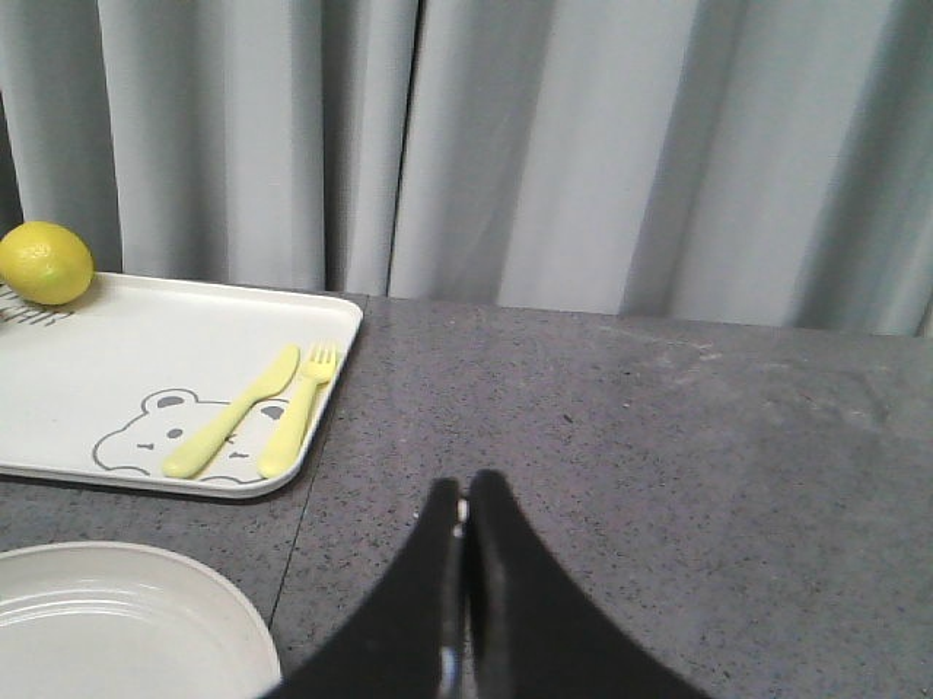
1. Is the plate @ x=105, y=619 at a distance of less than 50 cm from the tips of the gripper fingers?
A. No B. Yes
B.
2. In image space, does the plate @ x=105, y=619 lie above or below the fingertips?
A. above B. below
B.
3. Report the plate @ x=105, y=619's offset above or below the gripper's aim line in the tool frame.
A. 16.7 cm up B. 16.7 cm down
B.
